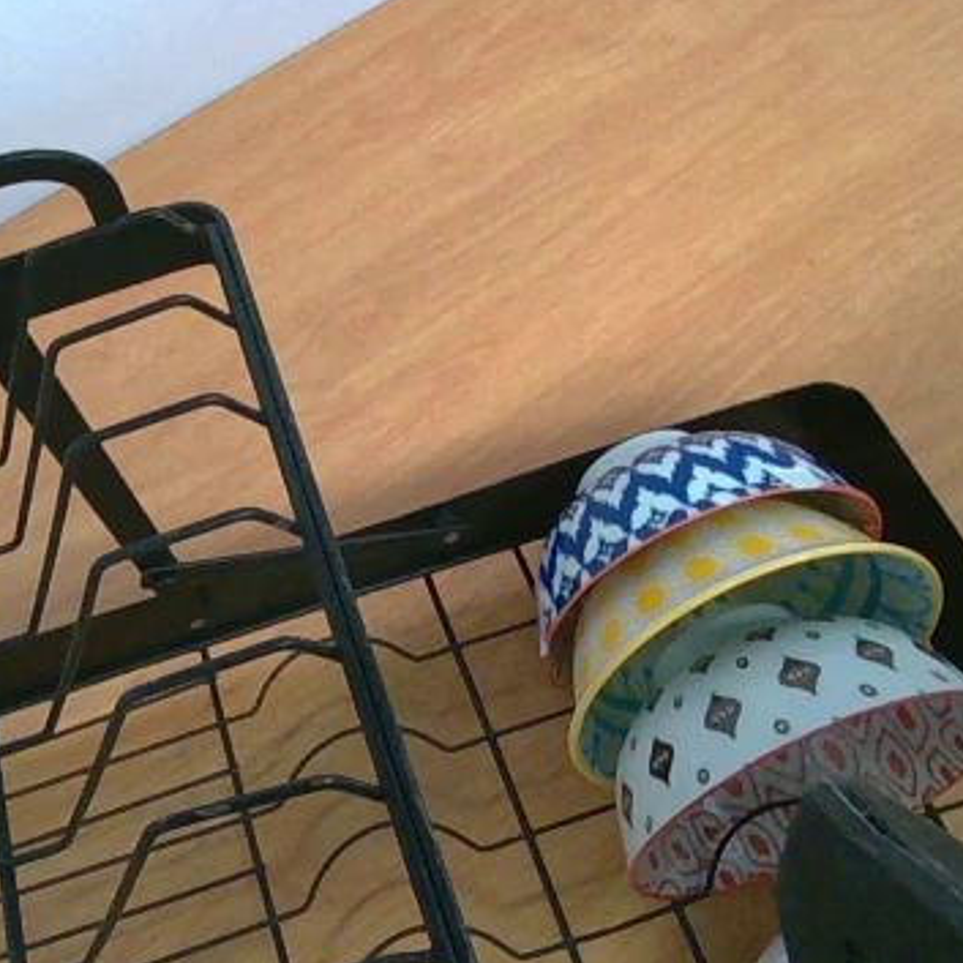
1. How far does the hand need to go straight ahead to be even with the blue patterned bowl @ x=677, y=481 in cm? Round it. Leave out the unit.
21
2. Suppose you drive the end effector forward by 10 centimetres. Would you still come up short of the yellow-dotted bowl @ x=767, y=549?
yes
3. how much left or right till im lined up with the blue patterned bowl @ x=677, y=481
Answer in cm. Round it. Leave out the unit. Positive means left.
-9
4. For the yellow-dotted bowl @ x=767, y=549, what's the left/right correction for the gripper in cm? Round it. Leave out the unit. Count left as positive.
-11
